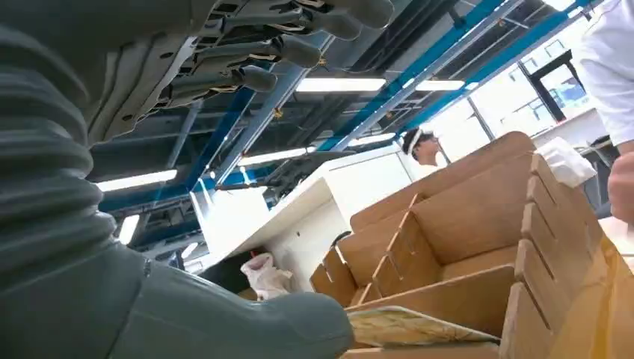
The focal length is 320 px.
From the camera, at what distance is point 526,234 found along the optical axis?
139 mm

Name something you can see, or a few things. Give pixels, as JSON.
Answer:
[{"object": "yellowish patterned card", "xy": [408, 327]}]
